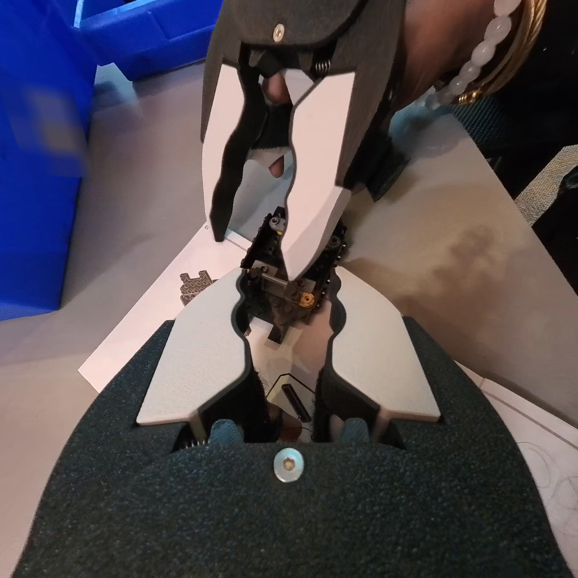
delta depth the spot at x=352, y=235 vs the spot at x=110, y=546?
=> The distance from the camera to the spot at x=352, y=235 exceeds that to the spot at x=110, y=546 by 4.9 inches.
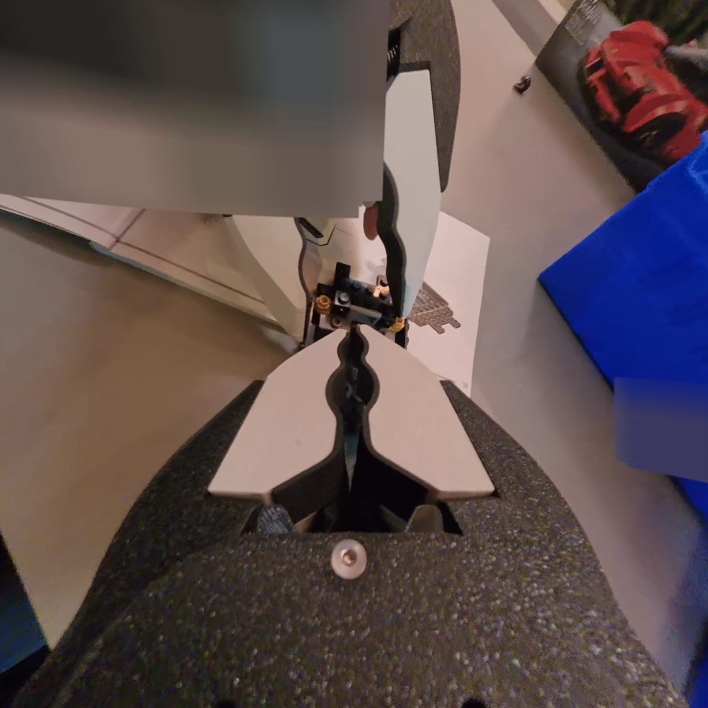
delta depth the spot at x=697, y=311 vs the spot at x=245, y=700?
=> The distance from the camera to the spot at x=697, y=311 exceeds that to the spot at x=245, y=700 by 4.7 inches.
